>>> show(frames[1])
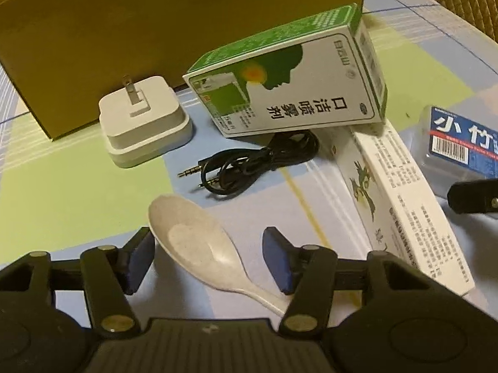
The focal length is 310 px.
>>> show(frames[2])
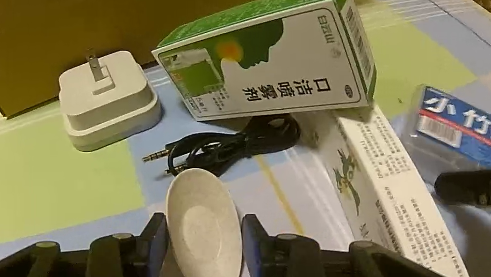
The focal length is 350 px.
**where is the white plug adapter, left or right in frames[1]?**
Left

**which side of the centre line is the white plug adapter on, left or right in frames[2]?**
Left

